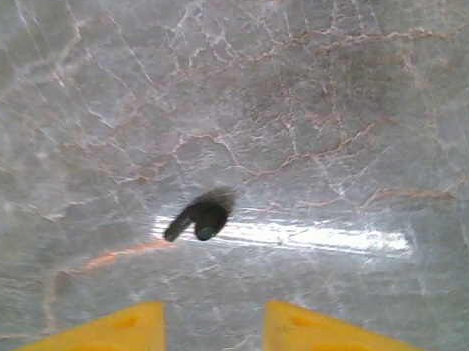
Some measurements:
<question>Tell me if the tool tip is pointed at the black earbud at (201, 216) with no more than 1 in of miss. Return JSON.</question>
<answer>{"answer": true}</answer>
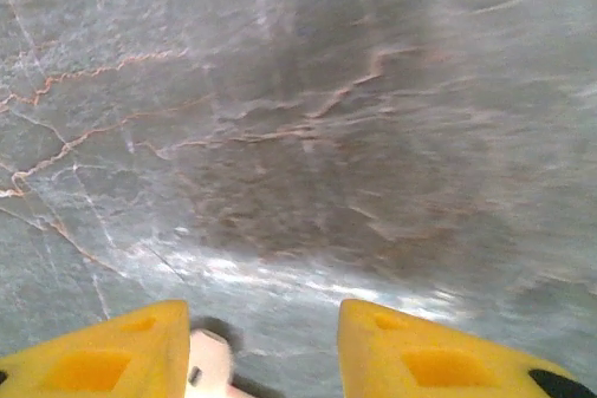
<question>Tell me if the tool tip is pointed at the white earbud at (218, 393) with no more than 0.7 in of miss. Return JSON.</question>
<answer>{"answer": false}</answer>
